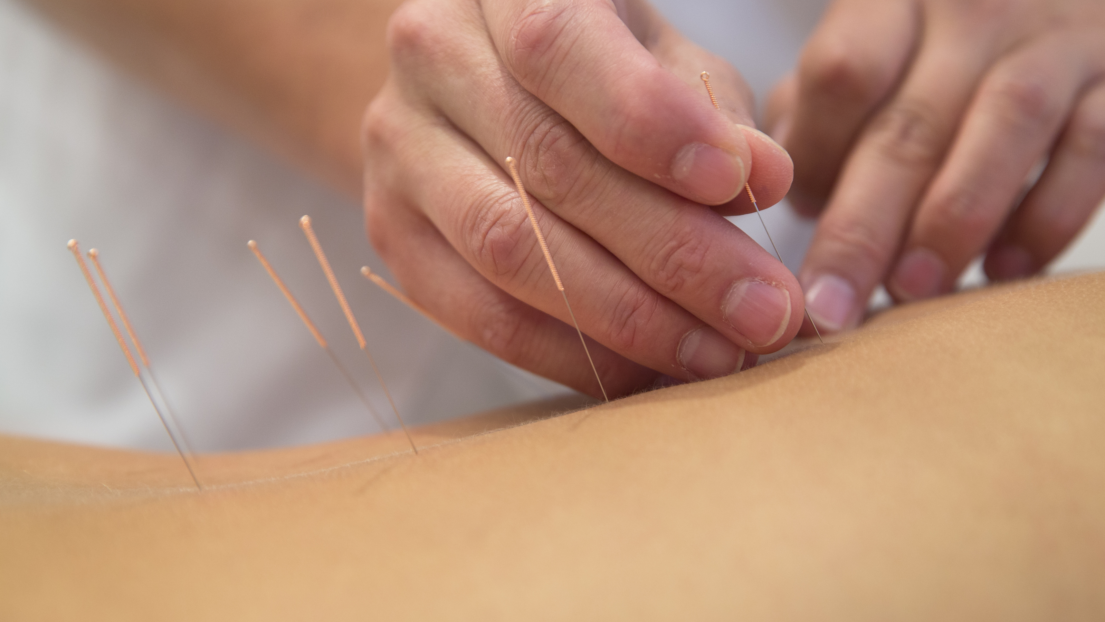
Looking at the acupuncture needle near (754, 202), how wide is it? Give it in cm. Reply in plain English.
I'd estimate 0.1 cm.

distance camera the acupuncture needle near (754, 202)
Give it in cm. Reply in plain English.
Around 17.5 cm.

